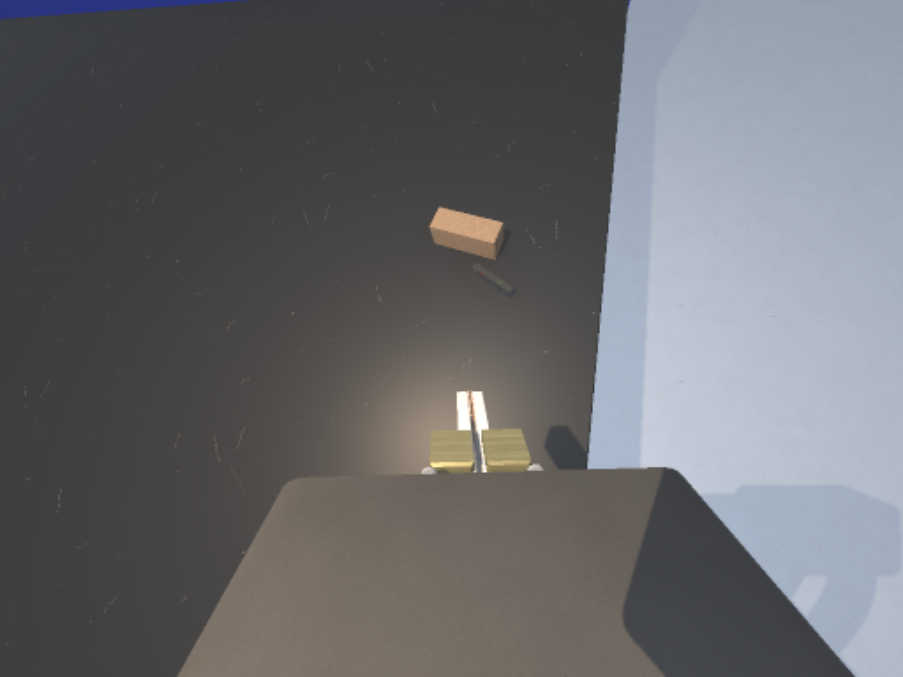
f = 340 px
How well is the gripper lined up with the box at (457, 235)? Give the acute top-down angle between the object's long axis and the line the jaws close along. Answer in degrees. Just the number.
24
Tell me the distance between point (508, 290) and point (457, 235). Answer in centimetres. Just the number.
8.5
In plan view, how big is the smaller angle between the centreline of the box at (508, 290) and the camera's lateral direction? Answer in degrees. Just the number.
42
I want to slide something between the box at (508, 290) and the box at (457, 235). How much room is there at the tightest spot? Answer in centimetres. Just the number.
1.6
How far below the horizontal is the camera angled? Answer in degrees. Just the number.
69
